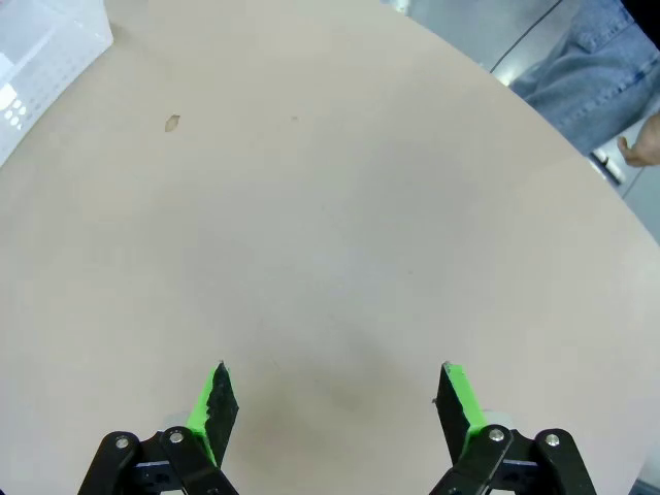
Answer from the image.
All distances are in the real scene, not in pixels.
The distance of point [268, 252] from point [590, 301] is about 11 in.
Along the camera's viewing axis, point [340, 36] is 12 in out.
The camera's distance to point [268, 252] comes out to 10 in.
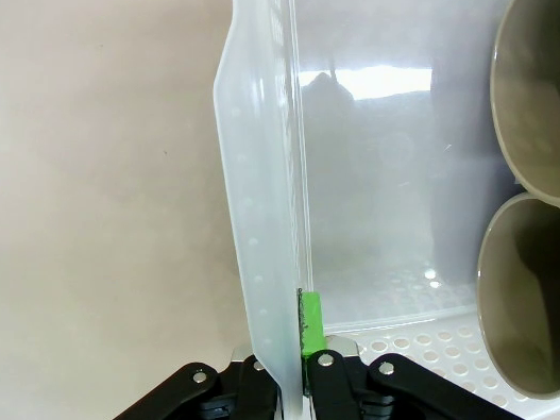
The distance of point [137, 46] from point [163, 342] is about 6 in.
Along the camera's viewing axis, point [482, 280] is 7 in out.
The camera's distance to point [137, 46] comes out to 6 in.
